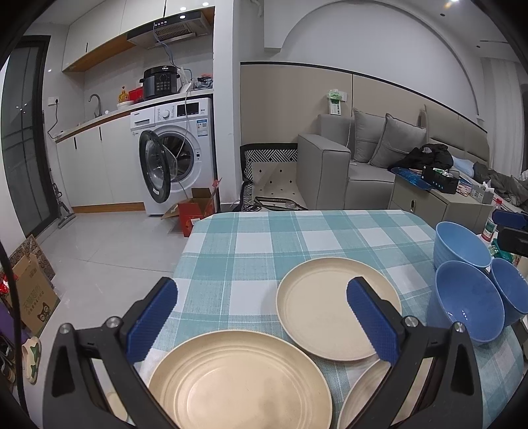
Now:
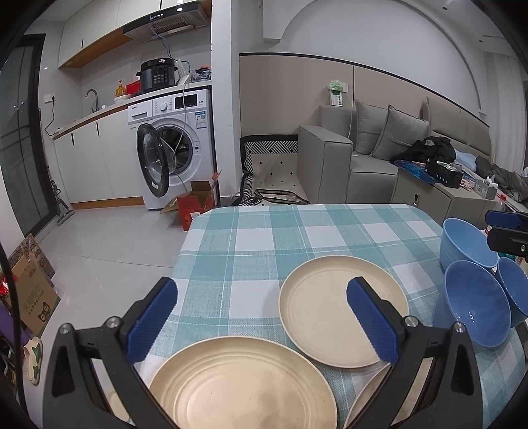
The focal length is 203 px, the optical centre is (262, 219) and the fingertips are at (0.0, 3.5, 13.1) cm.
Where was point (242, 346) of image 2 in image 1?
[241, 340]
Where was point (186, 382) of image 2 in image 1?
[186, 375]
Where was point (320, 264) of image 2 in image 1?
[317, 265]
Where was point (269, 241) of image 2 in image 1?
[268, 244]
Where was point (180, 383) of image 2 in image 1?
[180, 377]
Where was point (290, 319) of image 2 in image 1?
[287, 316]
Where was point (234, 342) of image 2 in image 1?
[233, 336]
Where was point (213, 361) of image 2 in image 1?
[213, 354]
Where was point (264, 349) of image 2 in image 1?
[262, 343]
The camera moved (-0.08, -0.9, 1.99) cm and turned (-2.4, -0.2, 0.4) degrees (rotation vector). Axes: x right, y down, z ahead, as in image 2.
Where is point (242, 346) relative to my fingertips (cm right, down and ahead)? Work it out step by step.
In image 1: (241, 340)
Lens distortion: too large to triangulate
Depth by eye ≈ 20.0 cm
Right of the camera ≈ -2.3 cm
Down from the camera ≈ 14.7 cm
Offset = (right, down, depth) − fingertips = (-2.3, 14.7, 20.0) − (0.0, 3.5, 13.1) = (-2.3, 11.2, 6.9) cm
Between the fingers? no
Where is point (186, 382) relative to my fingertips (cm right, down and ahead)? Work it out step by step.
In image 1: (186, 375)
Lens distortion: too large to triangulate
Depth by eye ≈ 16.0 cm
Right of the camera ≈ -8.5 cm
Down from the camera ≈ 18.3 cm
Offset = (right, down, depth) − fingertips = (-8.5, 18.3, 16.0) − (0.0, 3.5, 13.1) = (-8.5, 14.8, 2.9) cm
Between the fingers? no
